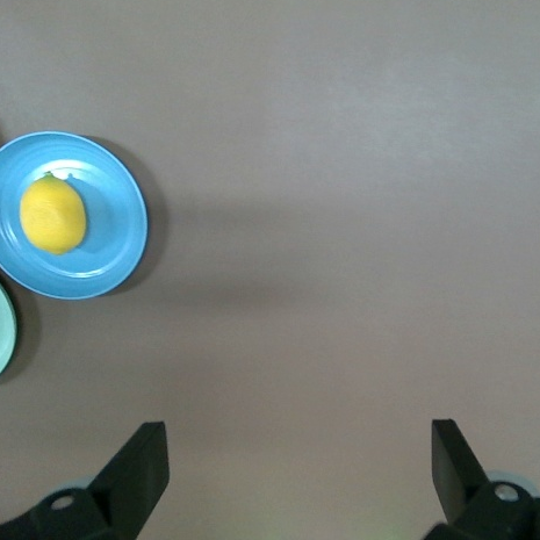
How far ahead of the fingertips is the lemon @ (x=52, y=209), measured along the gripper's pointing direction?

About 333 mm

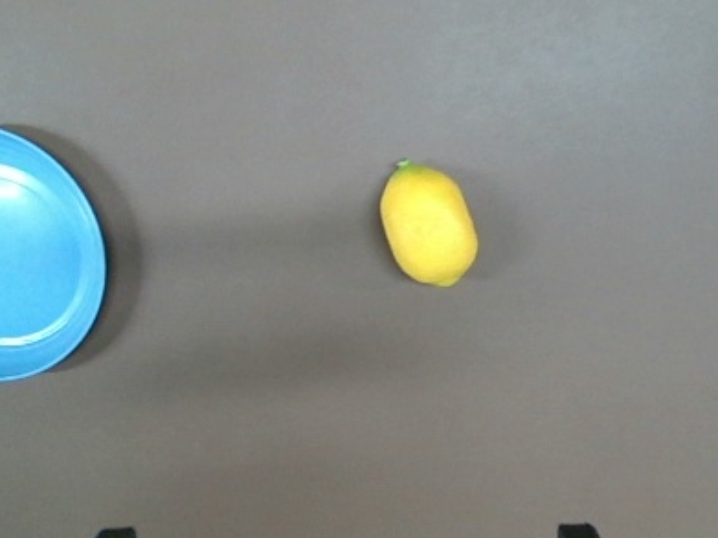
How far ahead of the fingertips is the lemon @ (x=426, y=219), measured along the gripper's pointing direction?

About 316 mm

